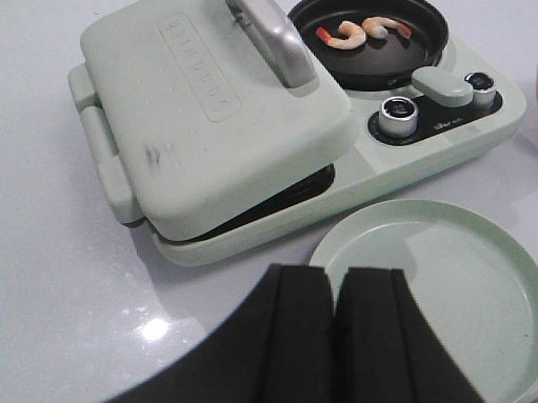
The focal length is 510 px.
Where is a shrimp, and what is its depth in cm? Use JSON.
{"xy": [375, 26], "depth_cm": 54.4}
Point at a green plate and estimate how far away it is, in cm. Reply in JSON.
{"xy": [478, 286], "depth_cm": 40.7}
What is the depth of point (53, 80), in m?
0.588
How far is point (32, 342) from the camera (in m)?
0.383
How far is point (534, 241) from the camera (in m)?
0.445
